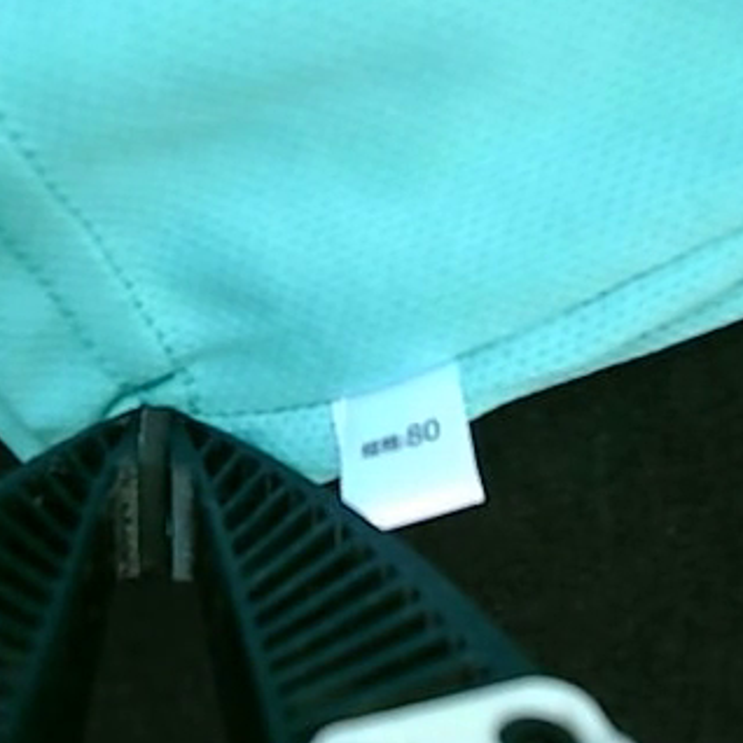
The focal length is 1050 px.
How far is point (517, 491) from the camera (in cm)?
16.1
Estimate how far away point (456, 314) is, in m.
0.13
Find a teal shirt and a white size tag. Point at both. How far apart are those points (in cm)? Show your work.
Teal shirt: pixel (410, 92), depth ≈ 12.6 cm
White size tag: pixel (407, 447), depth ≈ 13.3 cm
Difference across the image ≈ 4.4 cm
Depth difference = 13.3 − 12.6 = 0.7 cm
Total distance = √(difference across the image² + depth difference²) = √(4.4² + 0.7²) = 4.5 cm
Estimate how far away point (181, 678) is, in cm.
16.2
